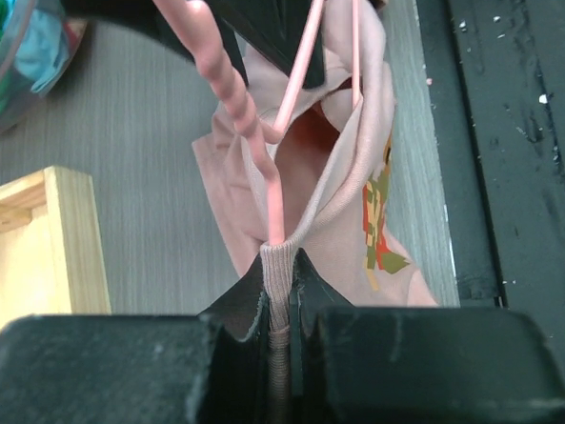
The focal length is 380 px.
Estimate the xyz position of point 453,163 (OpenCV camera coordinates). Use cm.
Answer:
(15.4, -4.4, 33.2)

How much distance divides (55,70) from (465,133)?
1.522 feet

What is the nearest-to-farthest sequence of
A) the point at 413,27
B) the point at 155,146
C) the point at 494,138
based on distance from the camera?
1. the point at 494,138
2. the point at 413,27
3. the point at 155,146

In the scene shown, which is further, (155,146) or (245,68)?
(155,146)

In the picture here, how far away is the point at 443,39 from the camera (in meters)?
0.351

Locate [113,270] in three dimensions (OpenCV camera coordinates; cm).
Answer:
(-18.9, 6.5, 42.3)

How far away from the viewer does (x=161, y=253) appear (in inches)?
15.99

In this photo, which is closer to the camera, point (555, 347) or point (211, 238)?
point (555, 347)

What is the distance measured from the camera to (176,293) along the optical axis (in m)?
0.393

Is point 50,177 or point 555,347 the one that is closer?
point 555,347

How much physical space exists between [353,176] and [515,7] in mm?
283

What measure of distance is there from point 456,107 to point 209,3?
26.5 centimetres

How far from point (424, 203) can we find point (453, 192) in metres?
0.028

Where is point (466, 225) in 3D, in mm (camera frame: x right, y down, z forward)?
(161, 12, 323)

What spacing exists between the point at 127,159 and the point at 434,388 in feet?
1.507

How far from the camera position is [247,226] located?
34.9cm

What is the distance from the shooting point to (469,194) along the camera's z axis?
32.5 cm

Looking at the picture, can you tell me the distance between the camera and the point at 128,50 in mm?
464

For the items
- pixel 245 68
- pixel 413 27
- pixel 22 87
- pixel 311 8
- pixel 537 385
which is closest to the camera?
pixel 537 385

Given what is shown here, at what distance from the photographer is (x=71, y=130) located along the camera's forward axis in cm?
47.4

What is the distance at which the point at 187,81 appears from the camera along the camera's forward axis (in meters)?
0.429

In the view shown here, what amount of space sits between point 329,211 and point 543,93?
0.266 metres

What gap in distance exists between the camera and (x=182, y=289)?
1.286 ft
